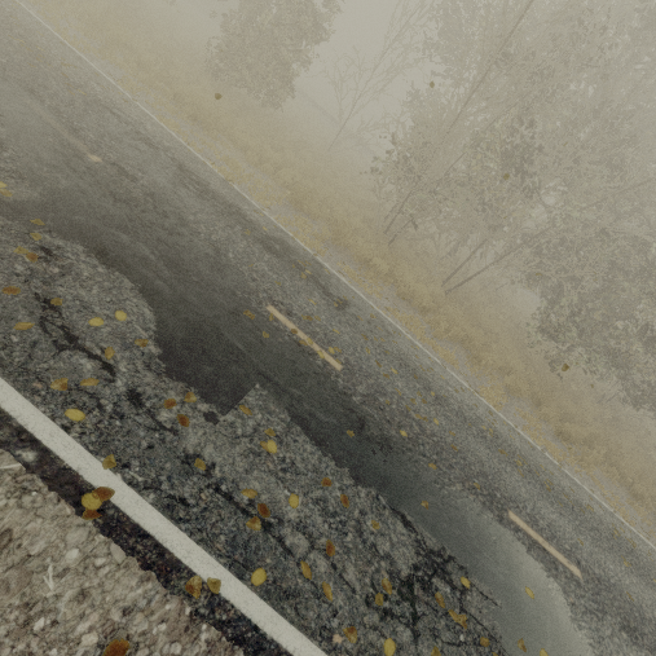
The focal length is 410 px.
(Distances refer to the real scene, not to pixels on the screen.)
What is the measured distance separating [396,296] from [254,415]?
8.02 meters

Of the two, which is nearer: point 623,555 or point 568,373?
point 623,555

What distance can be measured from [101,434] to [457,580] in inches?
163

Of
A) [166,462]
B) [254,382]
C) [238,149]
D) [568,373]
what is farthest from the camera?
[568,373]

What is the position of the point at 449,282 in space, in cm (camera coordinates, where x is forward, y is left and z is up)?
(1758, -521, 193)

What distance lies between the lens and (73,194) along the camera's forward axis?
5595mm

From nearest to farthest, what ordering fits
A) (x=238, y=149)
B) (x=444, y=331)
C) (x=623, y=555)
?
(x=623, y=555), (x=444, y=331), (x=238, y=149)

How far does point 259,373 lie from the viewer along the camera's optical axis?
5.24 metres

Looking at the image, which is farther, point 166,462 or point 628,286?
point 628,286

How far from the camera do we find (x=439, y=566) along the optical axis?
4708mm

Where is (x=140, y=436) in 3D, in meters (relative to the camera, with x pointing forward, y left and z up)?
(3.73, 1.67, -0.97)

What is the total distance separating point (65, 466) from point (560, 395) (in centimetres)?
1614

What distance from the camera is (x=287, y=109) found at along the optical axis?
78.8 ft

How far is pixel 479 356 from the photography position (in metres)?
11.8

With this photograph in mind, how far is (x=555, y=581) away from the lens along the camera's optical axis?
5838 mm

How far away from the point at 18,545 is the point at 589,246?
53.0ft

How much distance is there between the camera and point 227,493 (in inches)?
151

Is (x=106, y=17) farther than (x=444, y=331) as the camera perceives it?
Yes

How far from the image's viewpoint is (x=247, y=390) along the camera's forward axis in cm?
491

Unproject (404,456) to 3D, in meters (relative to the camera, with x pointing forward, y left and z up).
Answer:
(5.83, -1.09, -1.82)

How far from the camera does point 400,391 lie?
7.19m

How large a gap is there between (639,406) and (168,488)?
1669 centimetres

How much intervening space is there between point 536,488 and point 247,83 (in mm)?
16270
